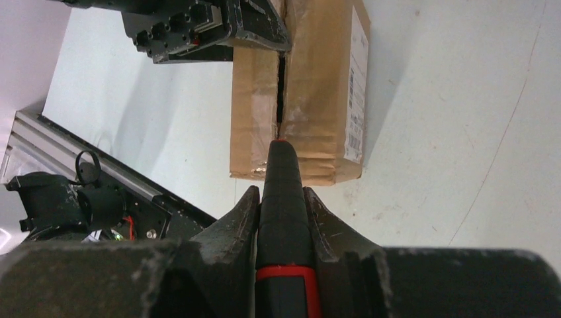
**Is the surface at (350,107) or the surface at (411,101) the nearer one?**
the surface at (350,107)

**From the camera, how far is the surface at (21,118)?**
540 mm

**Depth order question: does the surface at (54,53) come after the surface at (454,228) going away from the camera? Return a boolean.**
true

